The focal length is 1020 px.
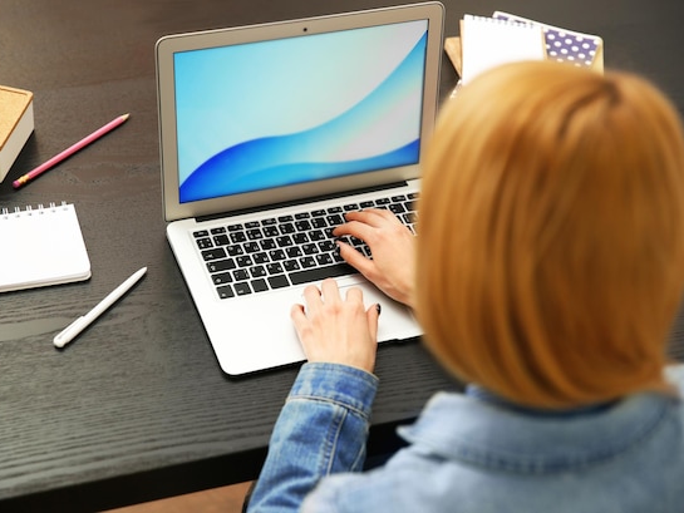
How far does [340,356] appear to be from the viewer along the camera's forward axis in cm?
103

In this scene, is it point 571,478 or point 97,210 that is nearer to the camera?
point 571,478

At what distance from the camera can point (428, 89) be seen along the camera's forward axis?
1238 mm

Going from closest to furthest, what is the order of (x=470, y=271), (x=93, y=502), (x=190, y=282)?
1. (x=470, y=271)
2. (x=93, y=502)
3. (x=190, y=282)

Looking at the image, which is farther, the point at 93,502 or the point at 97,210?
the point at 97,210

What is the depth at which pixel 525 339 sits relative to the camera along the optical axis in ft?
2.26

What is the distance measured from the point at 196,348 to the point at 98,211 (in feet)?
0.88

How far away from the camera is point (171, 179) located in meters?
1.18

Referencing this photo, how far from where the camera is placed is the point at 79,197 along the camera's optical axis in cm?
125

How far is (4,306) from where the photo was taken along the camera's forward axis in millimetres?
1093

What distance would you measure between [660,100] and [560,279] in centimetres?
14

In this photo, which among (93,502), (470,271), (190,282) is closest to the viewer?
(470,271)

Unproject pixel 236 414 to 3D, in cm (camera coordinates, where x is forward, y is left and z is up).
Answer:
(100, 10, -16)

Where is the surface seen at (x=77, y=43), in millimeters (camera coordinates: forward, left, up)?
(1503, 393, 317)

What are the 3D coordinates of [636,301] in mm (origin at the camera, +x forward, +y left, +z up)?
(687, -199, -31)

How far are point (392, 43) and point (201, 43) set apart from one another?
0.23 metres

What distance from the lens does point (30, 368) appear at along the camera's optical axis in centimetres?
102

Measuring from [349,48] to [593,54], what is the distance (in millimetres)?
467

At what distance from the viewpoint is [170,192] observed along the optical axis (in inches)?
46.6

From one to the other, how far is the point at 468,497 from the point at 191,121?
0.60m

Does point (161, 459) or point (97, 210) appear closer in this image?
point (161, 459)

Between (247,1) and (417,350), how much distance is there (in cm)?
76

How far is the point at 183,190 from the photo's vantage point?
3.91 ft
